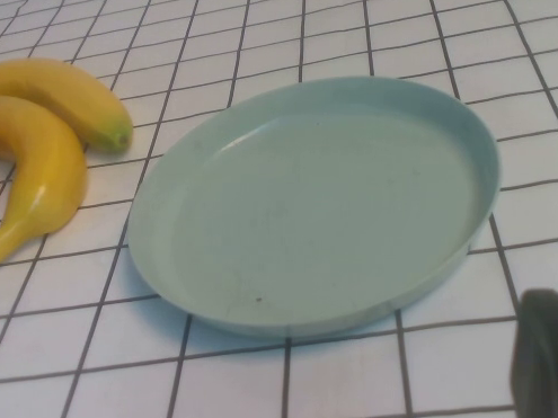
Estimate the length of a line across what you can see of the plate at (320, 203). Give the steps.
Actual size ~ 17.9 cm
Edge pixels: (132, 253), (499, 162)
Size in the image = sqrt((499 - 132)**2 + (253 - 162)**2) = 378 px
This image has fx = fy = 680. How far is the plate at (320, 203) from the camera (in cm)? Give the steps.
Depth = focal length * actual size / size in the image = 680 * 17.9 / 378 = 32.2 cm
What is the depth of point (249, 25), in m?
0.523
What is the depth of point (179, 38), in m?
0.531
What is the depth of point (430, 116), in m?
0.370
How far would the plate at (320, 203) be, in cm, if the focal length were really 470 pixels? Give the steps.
Depth = focal length * actual size / size in the image = 470 * 17.9 / 378 = 22.3 cm
